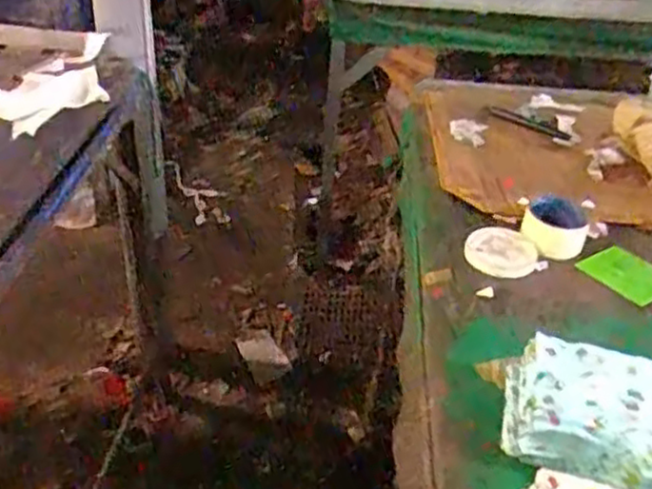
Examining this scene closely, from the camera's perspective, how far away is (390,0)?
174.4 cm

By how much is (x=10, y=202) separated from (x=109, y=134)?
26.7cm

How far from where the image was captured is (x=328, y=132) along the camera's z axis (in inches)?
107.00

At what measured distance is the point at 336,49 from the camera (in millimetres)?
1849

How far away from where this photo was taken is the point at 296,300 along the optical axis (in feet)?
7.137

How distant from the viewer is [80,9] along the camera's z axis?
7.239 feet

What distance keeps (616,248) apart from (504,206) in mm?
161

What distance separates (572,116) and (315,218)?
1.549 m

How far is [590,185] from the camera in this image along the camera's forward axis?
45.30 inches

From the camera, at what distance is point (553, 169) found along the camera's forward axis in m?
1.162

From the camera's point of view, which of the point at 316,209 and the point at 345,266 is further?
the point at 316,209

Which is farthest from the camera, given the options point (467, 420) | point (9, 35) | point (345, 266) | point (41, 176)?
point (345, 266)

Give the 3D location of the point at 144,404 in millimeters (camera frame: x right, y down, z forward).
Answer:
(-462, 407, 1847)

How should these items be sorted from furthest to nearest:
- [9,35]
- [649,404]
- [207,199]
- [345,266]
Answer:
[207,199], [345,266], [9,35], [649,404]

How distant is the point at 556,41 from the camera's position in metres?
1.741

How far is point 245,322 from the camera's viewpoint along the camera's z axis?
2.175 metres

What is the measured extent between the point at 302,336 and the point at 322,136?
948 mm

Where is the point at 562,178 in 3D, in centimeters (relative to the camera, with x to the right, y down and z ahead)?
(36.6, -10.2, 115.9)

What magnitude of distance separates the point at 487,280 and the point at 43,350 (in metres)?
1.703

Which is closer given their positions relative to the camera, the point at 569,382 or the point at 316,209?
the point at 569,382

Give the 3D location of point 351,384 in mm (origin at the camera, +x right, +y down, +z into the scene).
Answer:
(67, 367, 1921)

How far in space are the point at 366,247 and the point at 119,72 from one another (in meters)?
1.112

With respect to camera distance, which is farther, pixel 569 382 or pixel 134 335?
pixel 134 335
